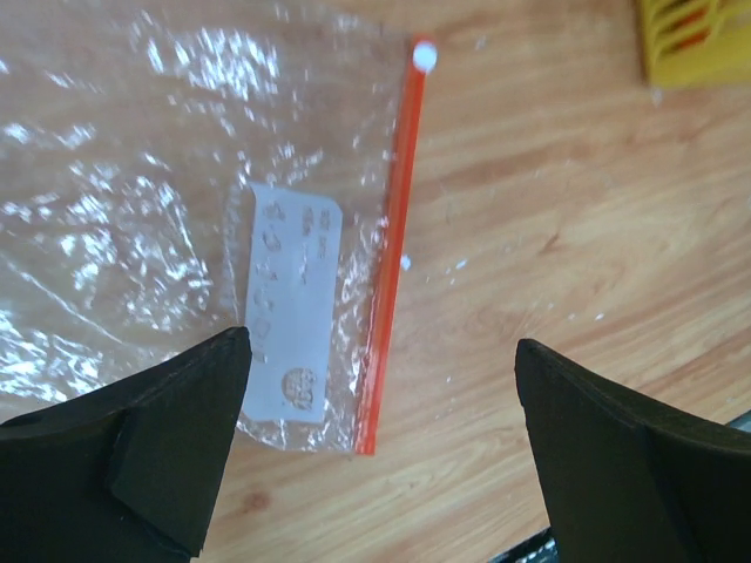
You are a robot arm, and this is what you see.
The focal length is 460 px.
Operator: which direction should the gripper slide sideways so it gets closer to the yellow basket near column 697, row 40?
A) left
B) right
Robot: B
Operator: If the goal is clearance from the white label near column 298, row 225, is the correct sideways move for the gripper right or left?
A) left
B) right
Robot: B
Operator: Tell me whether the yellow basket near column 697, row 40 needs to go down or up in the image to reach the white label near column 298, row 225.
A) up
B) down
Robot: B
Operator: Would the gripper's fingertips stop short of the yellow basket near column 697, row 40 on a forward move of 20 centimetres?
A) No
B) Yes
Robot: B
